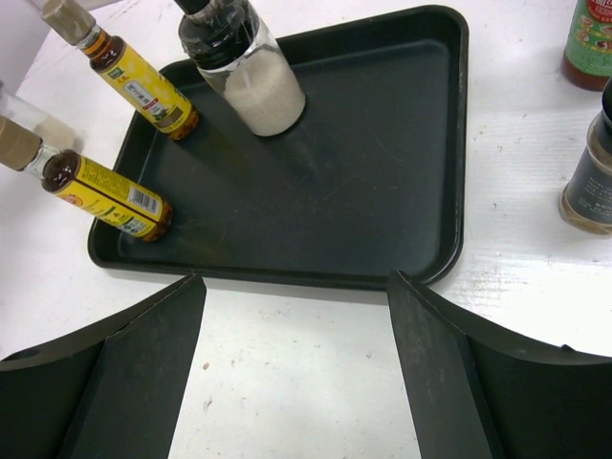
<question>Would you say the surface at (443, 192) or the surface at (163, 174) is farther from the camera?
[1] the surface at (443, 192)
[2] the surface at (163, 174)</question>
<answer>2</answer>
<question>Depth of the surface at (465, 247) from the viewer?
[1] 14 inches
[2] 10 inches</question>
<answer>2</answer>
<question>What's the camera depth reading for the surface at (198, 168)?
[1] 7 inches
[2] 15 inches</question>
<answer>2</answer>
